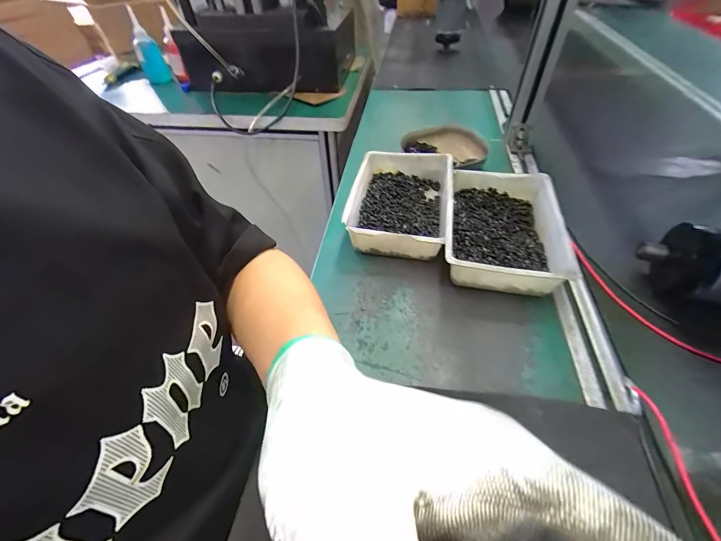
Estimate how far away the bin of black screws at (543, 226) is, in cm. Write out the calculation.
Endpoints: (445, 257), (576, 257)
Real size ~ 17.6 cm
Size in pixels = 576 - 445 = 131 px
Focal length ~ 330 px
Distance from the camera = focal length * real size / size in pixels = 330 * 17.6 / 131 = 44.3 cm
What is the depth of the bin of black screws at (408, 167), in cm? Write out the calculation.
Endpoints: (344, 205), (447, 205)
Real size ~ 15.4 cm
Size in pixels = 447 - 344 = 103 px
Distance from the camera = focal length * real size / size in pixels = 330 * 15.4 / 103 = 49.3 cm
